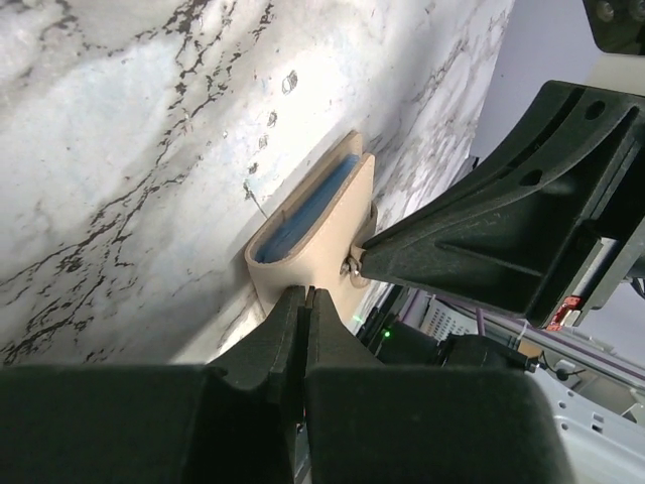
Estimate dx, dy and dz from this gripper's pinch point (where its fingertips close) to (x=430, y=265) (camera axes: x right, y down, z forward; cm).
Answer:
(5.5, -1.0, 3.2)

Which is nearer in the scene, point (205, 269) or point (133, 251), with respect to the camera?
point (133, 251)

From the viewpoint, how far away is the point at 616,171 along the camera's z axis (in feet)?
0.500

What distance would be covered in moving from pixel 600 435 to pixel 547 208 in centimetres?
27.4

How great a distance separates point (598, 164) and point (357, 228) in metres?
0.100

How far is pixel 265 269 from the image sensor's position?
13.3 centimetres

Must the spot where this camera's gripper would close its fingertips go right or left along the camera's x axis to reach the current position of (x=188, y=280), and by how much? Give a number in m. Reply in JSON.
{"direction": "left", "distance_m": 0.034}

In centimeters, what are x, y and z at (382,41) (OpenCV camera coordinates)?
(2.4, -8.7, 16.7)

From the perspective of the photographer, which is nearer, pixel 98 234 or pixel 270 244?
pixel 98 234

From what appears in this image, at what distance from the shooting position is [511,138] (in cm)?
18.2

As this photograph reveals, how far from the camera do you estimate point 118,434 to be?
0.030 meters

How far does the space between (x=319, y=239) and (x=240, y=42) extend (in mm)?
70

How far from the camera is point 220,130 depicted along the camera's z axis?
0.342ft

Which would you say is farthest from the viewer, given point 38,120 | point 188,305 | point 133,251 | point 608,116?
point 608,116

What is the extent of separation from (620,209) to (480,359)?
0.253m

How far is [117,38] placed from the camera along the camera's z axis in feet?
0.235

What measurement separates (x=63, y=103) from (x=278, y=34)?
6.2 centimetres

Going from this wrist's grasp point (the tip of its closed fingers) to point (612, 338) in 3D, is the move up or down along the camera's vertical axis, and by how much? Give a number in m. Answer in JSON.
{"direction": "down", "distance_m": 0.136}

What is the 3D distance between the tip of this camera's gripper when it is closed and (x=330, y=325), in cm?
4.8

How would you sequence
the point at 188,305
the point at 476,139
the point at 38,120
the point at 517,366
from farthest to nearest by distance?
the point at 476,139 > the point at 517,366 > the point at 188,305 > the point at 38,120

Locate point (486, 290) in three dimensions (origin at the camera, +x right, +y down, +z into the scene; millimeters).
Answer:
(76, 21, 187)

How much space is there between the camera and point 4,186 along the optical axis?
6.5 centimetres

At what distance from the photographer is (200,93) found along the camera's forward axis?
0.093 m

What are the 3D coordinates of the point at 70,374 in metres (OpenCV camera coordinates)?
(-0.021, 0.011, 0.033)

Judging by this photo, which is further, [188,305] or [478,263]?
[478,263]

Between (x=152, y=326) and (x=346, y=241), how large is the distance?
8.8cm

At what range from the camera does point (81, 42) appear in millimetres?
67
